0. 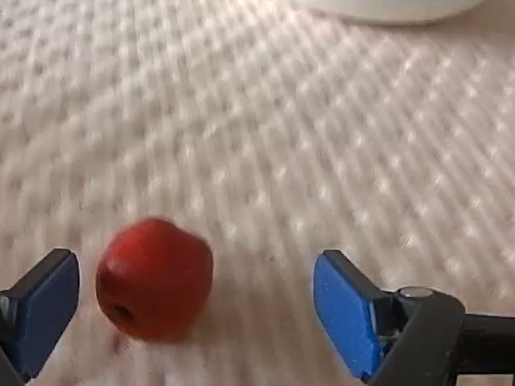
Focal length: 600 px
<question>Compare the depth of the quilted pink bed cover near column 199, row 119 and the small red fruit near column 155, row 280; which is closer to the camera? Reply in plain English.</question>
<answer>The small red fruit.</answer>
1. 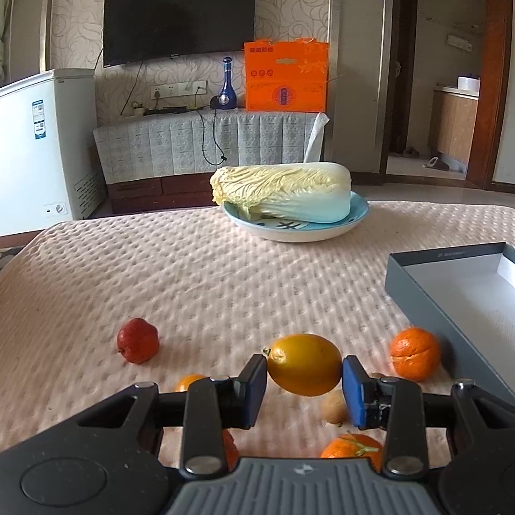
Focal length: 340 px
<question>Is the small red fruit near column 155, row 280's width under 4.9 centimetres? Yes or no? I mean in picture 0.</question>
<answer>yes</answer>
